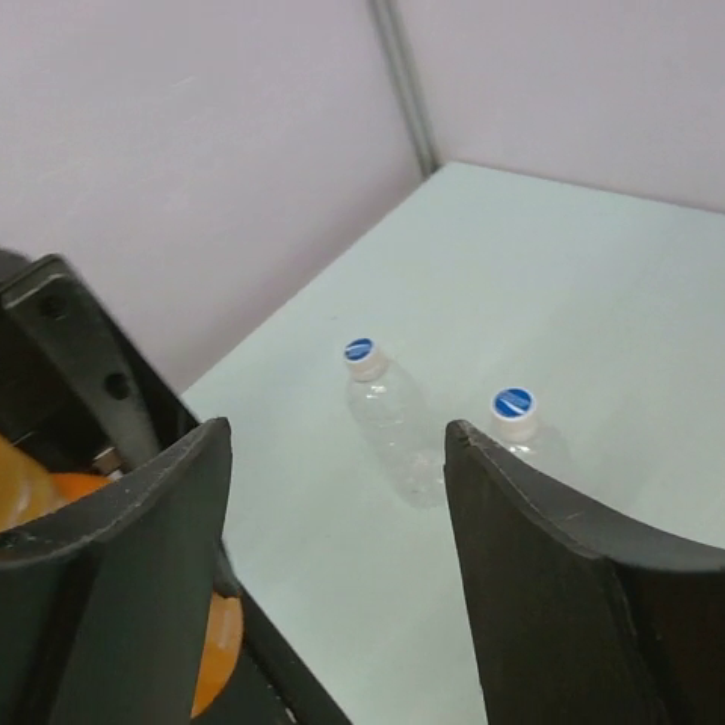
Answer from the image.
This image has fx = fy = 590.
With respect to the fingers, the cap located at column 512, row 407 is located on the right.
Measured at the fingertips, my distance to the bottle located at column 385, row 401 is 344 mm.
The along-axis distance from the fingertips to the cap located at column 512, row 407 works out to 138 mm.
